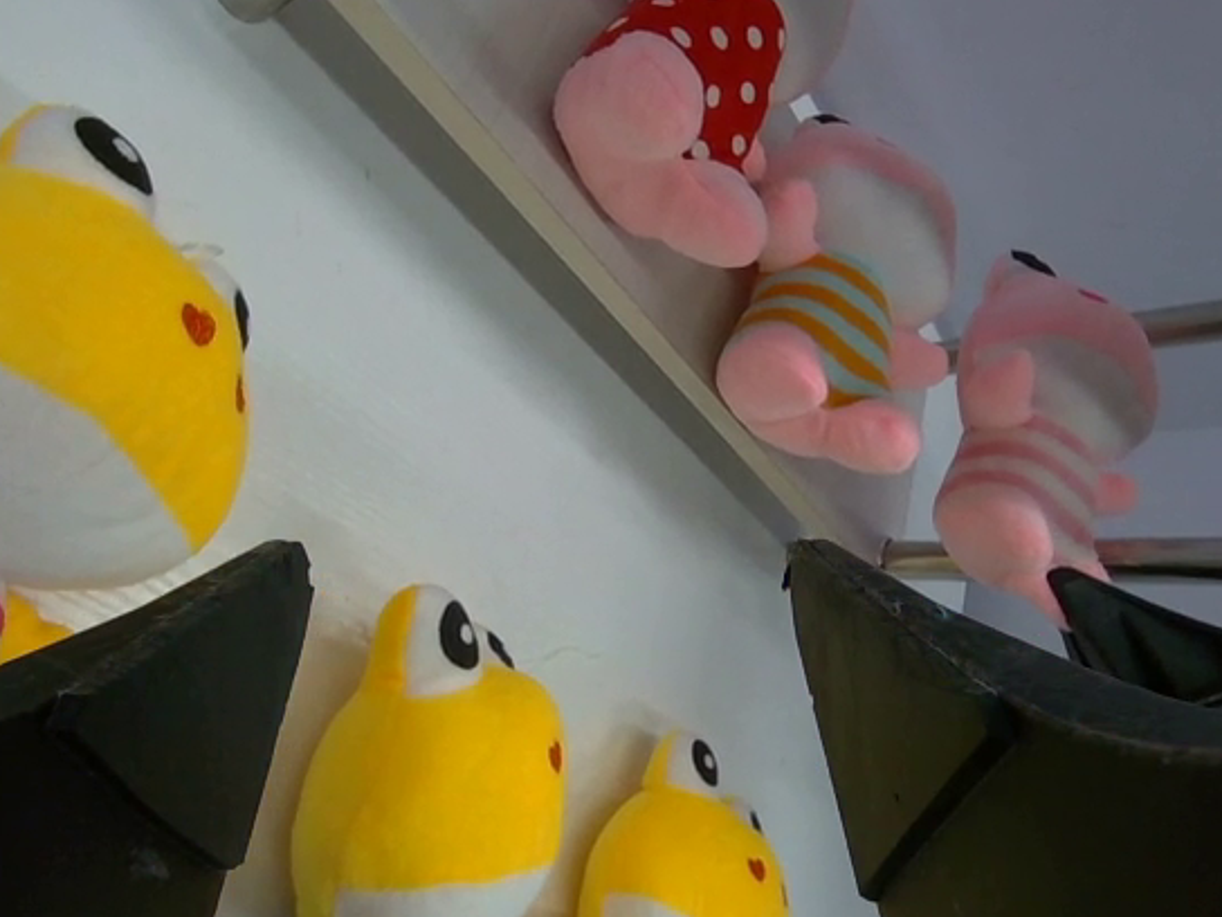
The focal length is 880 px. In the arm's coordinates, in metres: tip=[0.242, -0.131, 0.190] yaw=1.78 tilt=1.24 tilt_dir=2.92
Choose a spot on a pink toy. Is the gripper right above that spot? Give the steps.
Pink toy: at (1054, 362)
Going straight down, the gripper lands at: (107, 577)
Offset right in the picture ≈ 0.358 m
Offset up in the picture ≈ 0.104 m
Picture right, in the arm's axes = (cos(yaw), sin(yaw)) = (cos(1.78), sin(1.78)) = (-0.208, 0.978)
Picture up, in the arm's axes = (-sin(yaw), cos(yaw)) = (-0.978, -0.208)
Move = offset right × picture right + offset up × picture up = 0.358 × (-0.208, 0.978) + 0.104 × (-0.978, -0.208) = (-0.176, 0.328) m
New position = tip + move = (0.242, -0.131) + (-0.176, 0.328) = (0.066, 0.197) m
Length of the move = √((-0.176)² + 0.328²) = 0.372 m
Lined up (within 0.02 m)? 0.372 ≥ 0.02, so no
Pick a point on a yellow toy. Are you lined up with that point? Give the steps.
Yellow toy: at (430, 810)
Going straight down, the gripper lands at: (107, 577)
Offset right in the picture ≈ 0.065 m
Offset up in the picture ≈ -0.068 m
Picture right, in the arm's axes = (cos(yaw), sin(yaw)) = (cos(1.78), sin(1.78)) = (-0.208, 0.978)
Picture up, in the arm's axes = (-sin(yaw), cos(yaw)) = (-0.978, -0.208)
Move = offset right × picture right + offset up × picture up = 0.065 × (-0.208, 0.978) + (-0.068) × (-0.978, -0.208) = (0.053, 0.078) m
New position = tip + move = (0.242, -0.131) + (0.053, 0.078) = (0.295, -0.053) m
Length of the move = √(0.053² + 0.078²) = 0.094 m
Lined up (within 0.02 m)? 0.094 ≥ 0.02, so no
